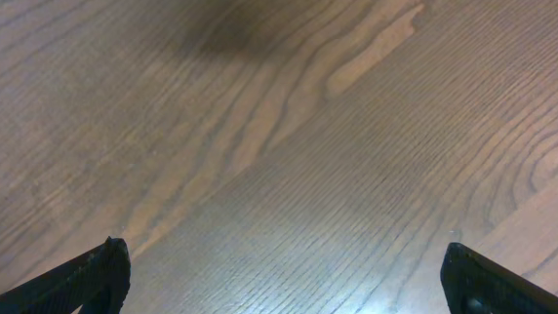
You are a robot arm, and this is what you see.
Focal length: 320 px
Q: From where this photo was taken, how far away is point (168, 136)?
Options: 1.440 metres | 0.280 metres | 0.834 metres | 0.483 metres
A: 0.280 metres
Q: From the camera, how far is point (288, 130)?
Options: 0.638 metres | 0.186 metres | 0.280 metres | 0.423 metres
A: 0.280 metres
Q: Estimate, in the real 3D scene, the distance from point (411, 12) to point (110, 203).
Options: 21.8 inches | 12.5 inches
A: 12.5 inches
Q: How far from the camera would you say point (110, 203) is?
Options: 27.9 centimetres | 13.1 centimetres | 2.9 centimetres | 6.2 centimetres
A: 27.9 centimetres
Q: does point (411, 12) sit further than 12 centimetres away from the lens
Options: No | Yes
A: Yes
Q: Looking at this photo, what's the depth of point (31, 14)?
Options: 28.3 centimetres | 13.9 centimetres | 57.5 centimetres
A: 28.3 centimetres
